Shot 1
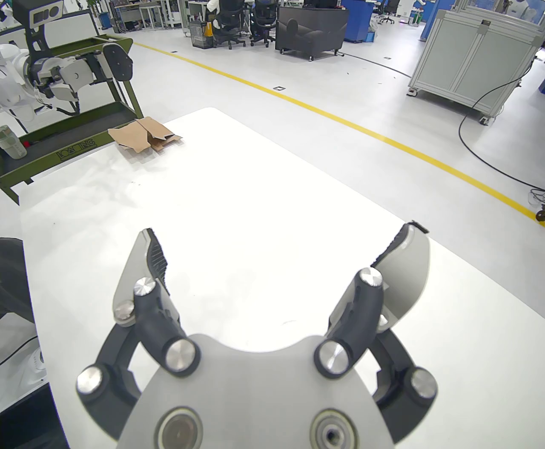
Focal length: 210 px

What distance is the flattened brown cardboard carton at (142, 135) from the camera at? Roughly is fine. ~0.54 m
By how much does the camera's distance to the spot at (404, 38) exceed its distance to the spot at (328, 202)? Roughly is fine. ~4.10 m
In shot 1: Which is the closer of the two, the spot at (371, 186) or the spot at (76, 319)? The spot at (76, 319)
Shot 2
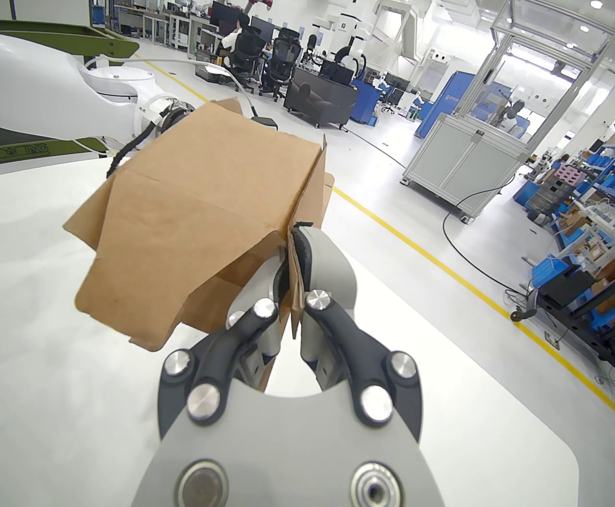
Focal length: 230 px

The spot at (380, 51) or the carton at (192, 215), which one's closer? The carton at (192, 215)
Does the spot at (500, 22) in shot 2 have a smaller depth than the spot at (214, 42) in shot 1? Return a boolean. True
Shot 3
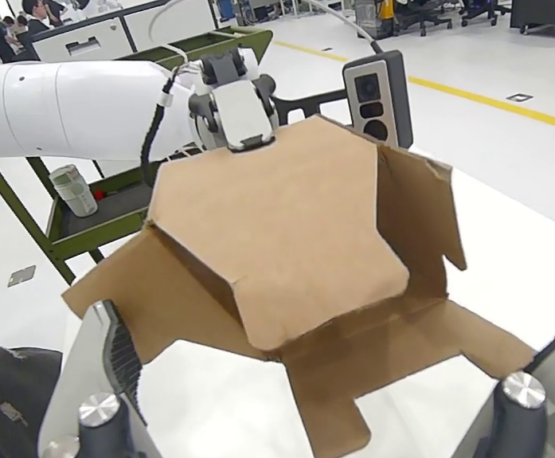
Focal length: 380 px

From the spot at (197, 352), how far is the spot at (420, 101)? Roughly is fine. ~2.59 m
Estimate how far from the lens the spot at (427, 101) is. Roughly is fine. ~2.55 m
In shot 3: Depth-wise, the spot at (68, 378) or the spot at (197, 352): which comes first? The spot at (68, 378)
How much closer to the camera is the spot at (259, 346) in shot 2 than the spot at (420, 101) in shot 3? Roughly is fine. 2.50 m
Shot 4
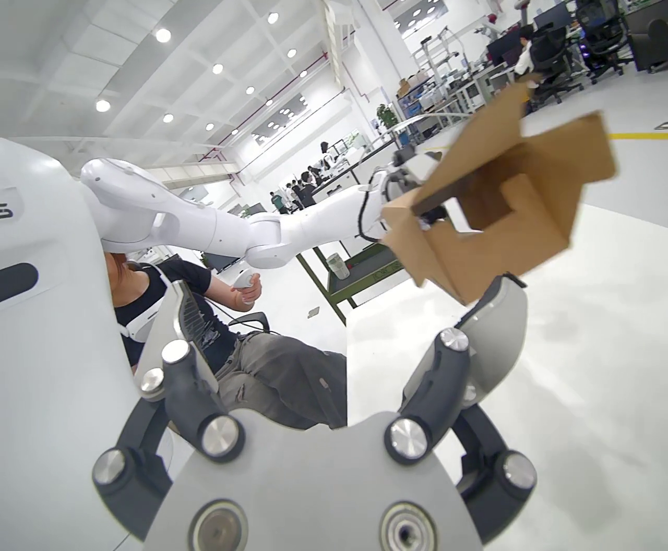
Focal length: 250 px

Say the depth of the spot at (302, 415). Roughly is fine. ~0.69 m
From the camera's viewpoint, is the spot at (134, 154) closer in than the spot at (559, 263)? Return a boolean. False
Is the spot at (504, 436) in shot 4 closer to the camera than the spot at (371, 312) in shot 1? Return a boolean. False
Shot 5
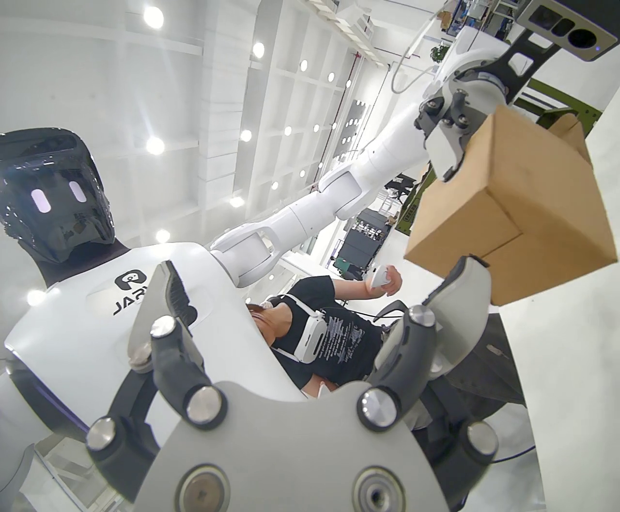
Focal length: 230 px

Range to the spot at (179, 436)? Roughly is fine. ~0.05 m
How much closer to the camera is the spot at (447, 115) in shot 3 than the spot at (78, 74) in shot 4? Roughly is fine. 0.60 m
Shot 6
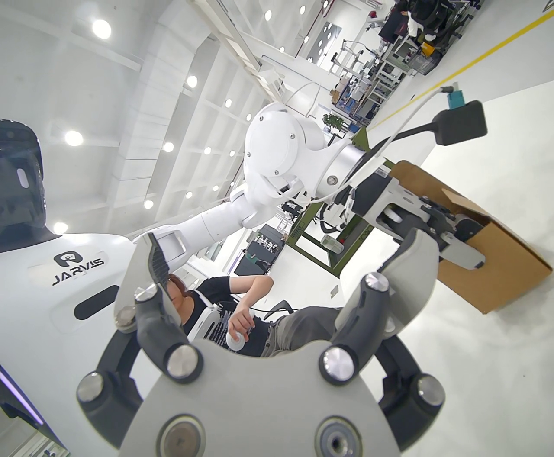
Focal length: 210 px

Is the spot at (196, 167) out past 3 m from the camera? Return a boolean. True
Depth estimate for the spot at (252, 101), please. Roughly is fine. ~6.26 m
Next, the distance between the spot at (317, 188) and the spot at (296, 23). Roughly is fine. ~7.47 m
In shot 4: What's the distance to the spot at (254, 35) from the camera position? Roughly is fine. ~4.25 m
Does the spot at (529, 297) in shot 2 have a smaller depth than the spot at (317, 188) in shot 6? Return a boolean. False
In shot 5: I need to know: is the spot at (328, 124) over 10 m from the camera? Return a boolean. False
